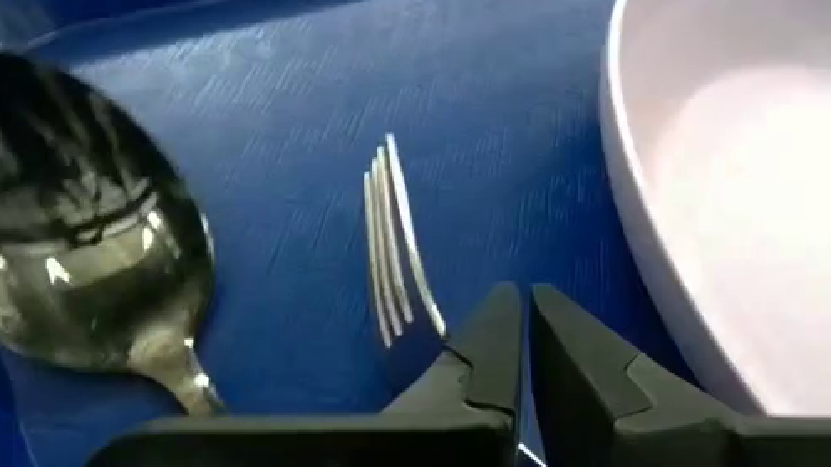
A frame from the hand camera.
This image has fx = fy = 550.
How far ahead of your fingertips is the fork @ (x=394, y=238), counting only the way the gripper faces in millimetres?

about 25 millimeters

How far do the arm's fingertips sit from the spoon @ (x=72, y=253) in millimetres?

about 86 millimeters

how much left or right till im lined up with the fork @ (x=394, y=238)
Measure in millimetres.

left by 33 millimeters

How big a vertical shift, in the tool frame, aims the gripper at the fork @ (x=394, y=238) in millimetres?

up by 6 millimeters

